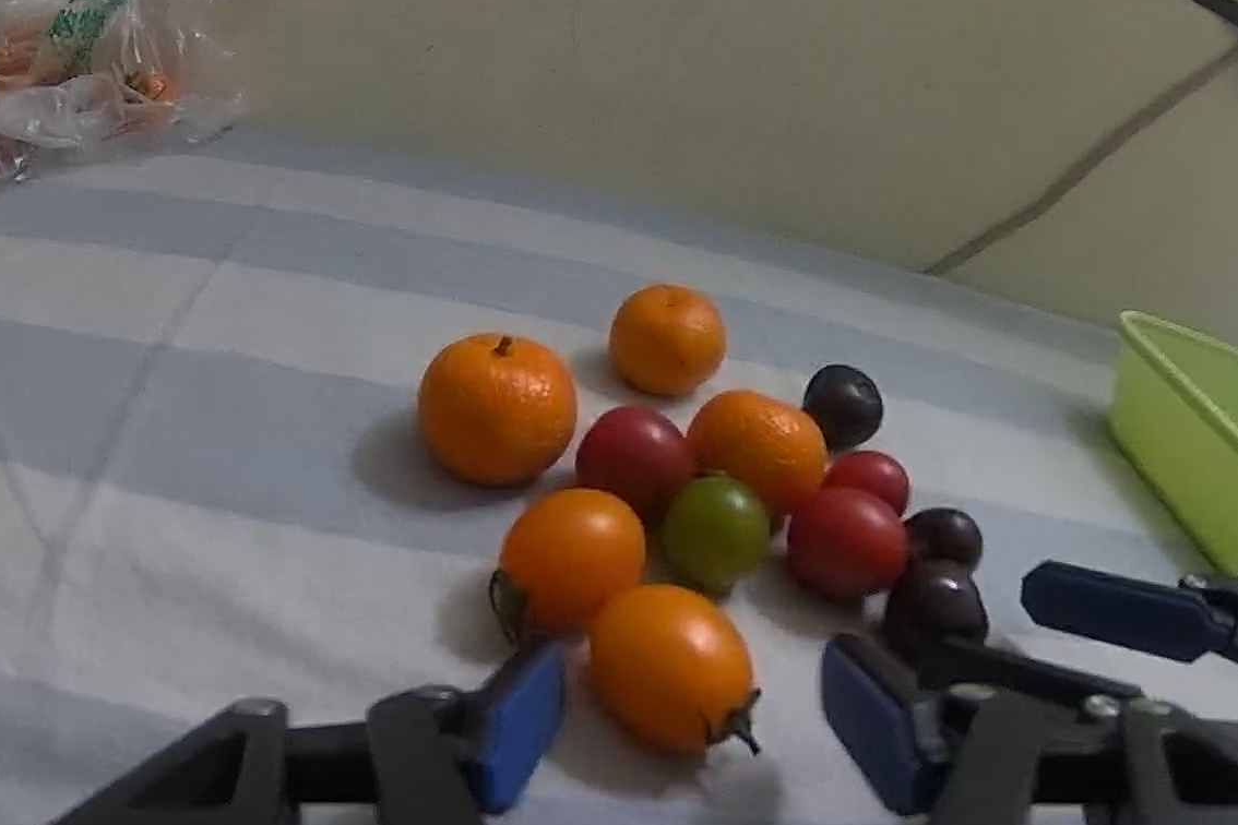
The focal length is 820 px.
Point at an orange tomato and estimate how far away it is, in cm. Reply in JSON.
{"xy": [670, 665], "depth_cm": 14.5}
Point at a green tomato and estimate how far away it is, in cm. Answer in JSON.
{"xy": [714, 530], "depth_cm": 18.4}
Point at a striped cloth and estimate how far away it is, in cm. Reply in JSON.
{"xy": [141, 392], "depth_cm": 18.3}
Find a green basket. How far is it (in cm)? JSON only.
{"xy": [1189, 392], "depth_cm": 28.7}
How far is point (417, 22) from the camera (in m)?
0.352
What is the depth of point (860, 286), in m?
0.411
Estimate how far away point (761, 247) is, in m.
0.414
